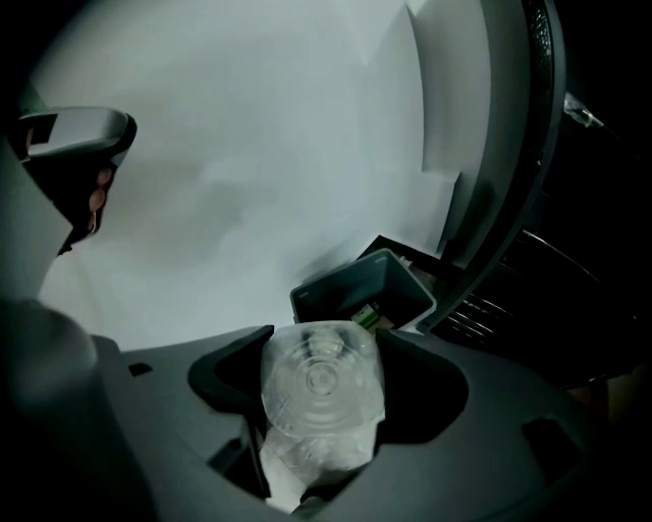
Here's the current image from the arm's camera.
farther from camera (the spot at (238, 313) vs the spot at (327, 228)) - the spot at (327, 228)
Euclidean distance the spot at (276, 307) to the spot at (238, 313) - 109 millimetres
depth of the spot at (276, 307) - 413 millimetres
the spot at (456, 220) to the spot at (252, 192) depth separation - 204 millimetres
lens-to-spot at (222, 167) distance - 198 millimetres
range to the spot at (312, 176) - 327 millimetres
